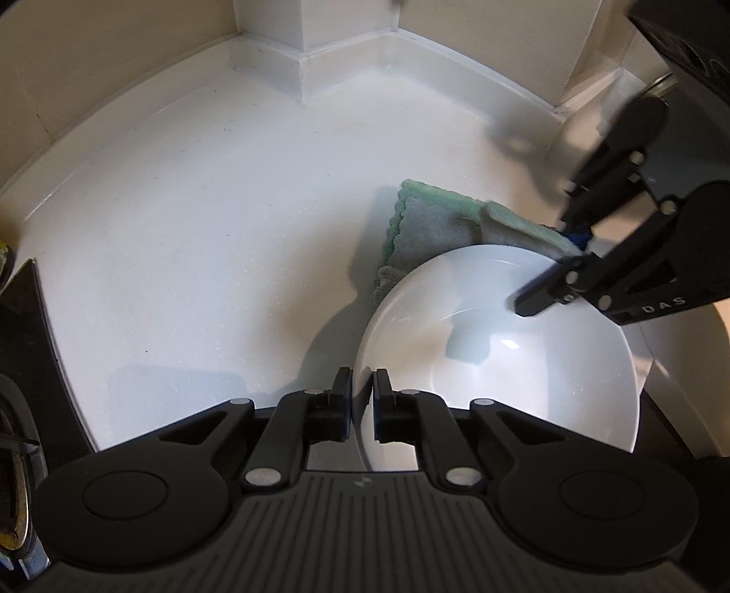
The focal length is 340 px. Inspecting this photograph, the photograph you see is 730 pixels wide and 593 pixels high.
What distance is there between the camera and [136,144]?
34.7 cm

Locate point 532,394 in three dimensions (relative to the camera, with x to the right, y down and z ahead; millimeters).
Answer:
(121, 65, 221)

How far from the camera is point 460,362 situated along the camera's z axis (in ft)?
0.760

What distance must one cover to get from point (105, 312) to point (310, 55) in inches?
15.19

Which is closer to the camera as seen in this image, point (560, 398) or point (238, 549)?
point (238, 549)

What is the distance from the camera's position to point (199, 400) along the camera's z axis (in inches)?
9.14

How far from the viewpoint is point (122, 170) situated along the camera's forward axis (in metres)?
0.327

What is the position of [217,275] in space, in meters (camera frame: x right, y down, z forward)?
(-0.129, -0.025, 0.277)

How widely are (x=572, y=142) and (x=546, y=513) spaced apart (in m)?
0.497

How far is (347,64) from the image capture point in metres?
0.401

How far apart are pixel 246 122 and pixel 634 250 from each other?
427 mm

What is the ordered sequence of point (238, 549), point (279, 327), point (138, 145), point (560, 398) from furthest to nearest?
point (138, 145)
point (279, 327)
point (560, 398)
point (238, 549)

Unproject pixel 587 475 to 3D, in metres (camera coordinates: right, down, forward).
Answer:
(0.047, 0.036, 0.054)

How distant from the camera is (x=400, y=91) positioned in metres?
0.418

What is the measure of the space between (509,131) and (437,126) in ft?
0.360

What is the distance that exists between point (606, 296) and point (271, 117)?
1.337ft

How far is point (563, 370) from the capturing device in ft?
0.695

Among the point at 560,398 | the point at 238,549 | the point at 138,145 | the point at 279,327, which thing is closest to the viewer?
the point at 238,549

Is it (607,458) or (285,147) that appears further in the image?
(285,147)

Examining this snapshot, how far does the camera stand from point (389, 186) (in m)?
0.334

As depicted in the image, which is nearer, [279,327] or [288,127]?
[279,327]

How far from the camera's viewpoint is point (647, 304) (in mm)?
148

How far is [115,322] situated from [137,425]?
9.8cm
